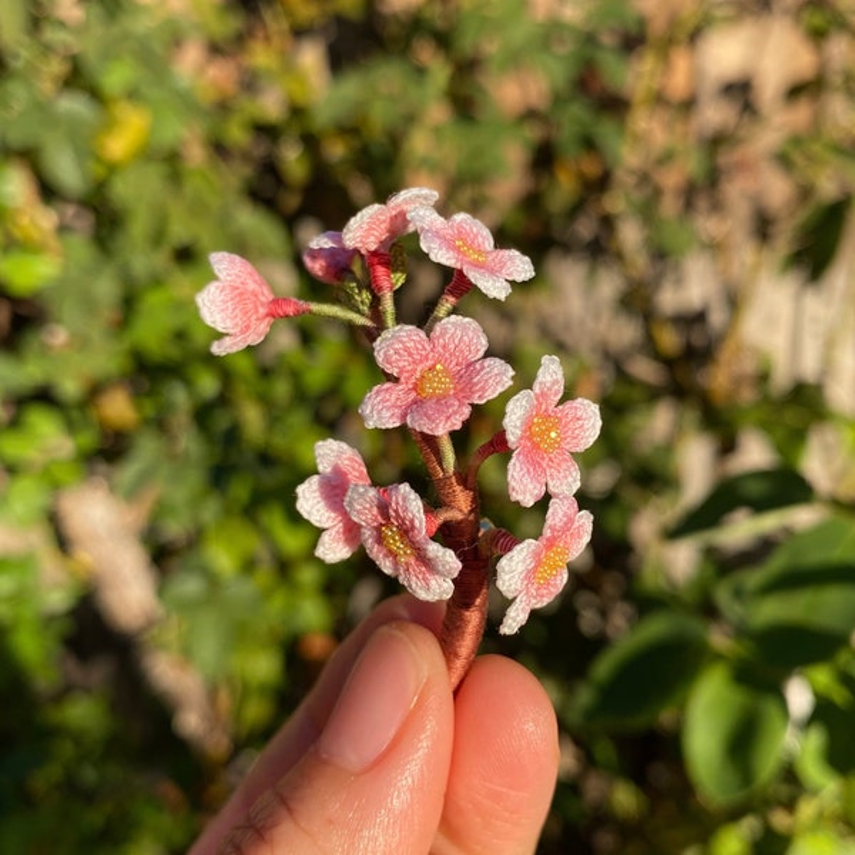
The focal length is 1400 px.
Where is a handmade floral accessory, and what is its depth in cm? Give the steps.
Location: (428, 413)
Edge pixels: (342, 230), (522, 623)
Size in pixels = sqrt((522 - 342)^2 + (623 - 230)^2) = 432 px
Actual size: about 5.0 cm
Distance from the camera = focal length * actual size / size in pixels = 1400 * 5.0 / 432 = 16.2 cm
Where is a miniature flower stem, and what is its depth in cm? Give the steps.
Location: (472, 563)
Edge pixels: (432, 438), (455, 688)
Size in pixels = sqrt((455 - 432)^2 + (688 - 438)^2) = 251 px
Actual size: about 3.0 cm
Distance from the camera = focal length * actual size / size in pixels = 1400 * 3.0 / 251 = 16.7 cm
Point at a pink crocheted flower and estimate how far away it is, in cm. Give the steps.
Location: (546, 436)
Edge pixels: (533, 503), (556, 356)
Size in pixels = sqrt((556 - 533)^2 + (503 - 356)^2) = 149 px
Actual size: about 1.7 cm
Distance from the camera = focal length * actual size / size in pixels = 1400 * 1.7 / 149 = 16.0 cm
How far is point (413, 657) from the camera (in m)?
0.187
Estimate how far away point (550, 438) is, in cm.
16.0
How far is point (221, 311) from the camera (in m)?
0.167
